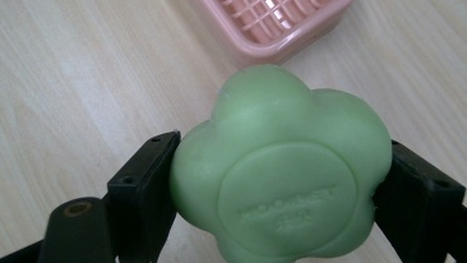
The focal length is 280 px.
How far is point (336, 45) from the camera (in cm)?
18.7
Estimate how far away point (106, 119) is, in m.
0.183
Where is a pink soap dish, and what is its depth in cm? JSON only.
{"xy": [267, 13], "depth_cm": 17.3}
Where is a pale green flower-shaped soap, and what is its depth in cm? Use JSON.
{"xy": [281, 166], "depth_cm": 6.7}
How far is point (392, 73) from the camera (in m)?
0.187
